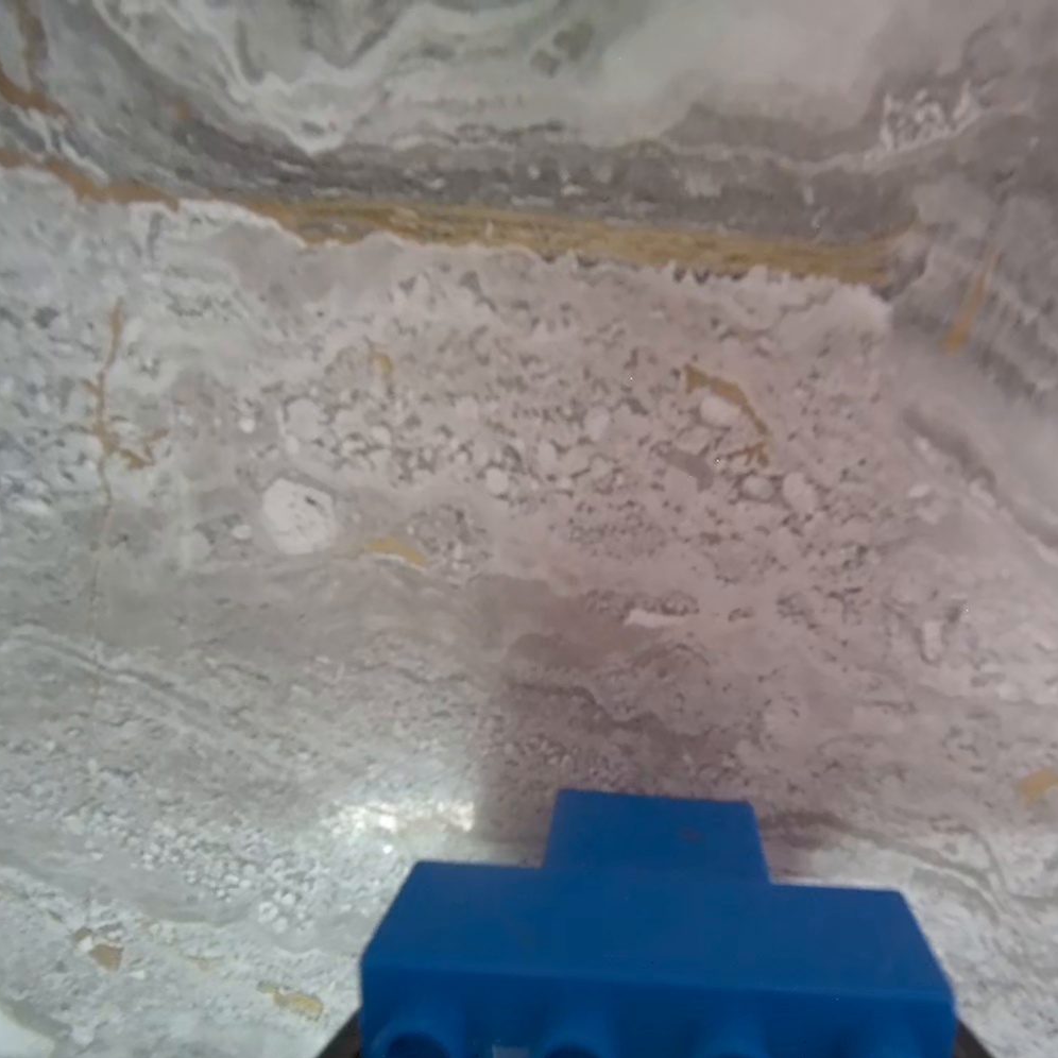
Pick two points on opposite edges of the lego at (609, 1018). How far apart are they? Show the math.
True size ≈ 6.2 cm
Opposite edges: (363, 1000), (952, 1045)
Size in pixels = √((952 - 363)² + (1045 - 1000)²) = 591 px
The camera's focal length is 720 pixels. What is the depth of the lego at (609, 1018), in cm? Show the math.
Depth = focal length · true size / size in pixels = 720 · 6.2 / 591 = 7.6 cm
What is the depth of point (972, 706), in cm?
11.1
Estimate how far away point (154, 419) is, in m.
0.100
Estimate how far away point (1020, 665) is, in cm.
10.9
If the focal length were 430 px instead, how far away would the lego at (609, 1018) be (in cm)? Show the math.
Depth = focal length · true size / size in pixels = 430 · 6.2 / 591 = 4.5 cm
